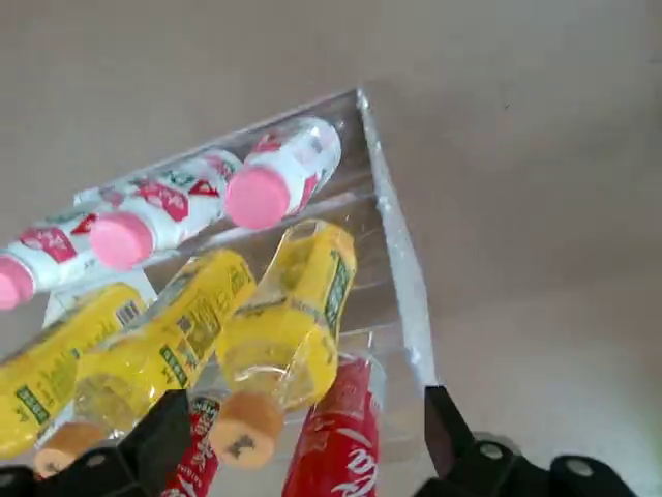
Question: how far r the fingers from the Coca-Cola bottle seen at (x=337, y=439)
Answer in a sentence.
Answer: The Coca-Cola bottle seen at (x=337, y=439) lies roughly 8.8 cm from the fingertips.

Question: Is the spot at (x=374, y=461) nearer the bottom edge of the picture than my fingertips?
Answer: Yes.

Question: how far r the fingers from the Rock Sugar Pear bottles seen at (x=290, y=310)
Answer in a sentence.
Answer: The Rock Sugar Pear bottles seen at (x=290, y=310) lies roughly 6.6 cm from the fingertips.

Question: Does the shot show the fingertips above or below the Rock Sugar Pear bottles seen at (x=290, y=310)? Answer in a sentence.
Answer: The fingertips appear below the Rock Sugar Pear bottles seen at (x=290, y=310) in the shot.

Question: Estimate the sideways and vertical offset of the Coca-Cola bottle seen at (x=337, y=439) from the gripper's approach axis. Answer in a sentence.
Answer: The in-plane displacement from the gripper axis to the Coca-Cola bottle seen at (x=337, y=439) amounts to 1.1 cm right and 6.0 cm down.

